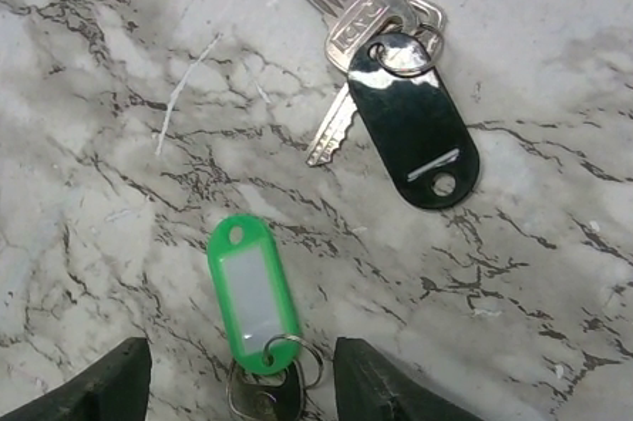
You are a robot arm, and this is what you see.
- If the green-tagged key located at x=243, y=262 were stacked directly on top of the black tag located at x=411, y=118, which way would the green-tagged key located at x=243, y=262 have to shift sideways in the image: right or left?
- Right.
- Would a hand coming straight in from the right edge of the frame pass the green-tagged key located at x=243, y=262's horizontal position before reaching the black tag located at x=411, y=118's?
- No.
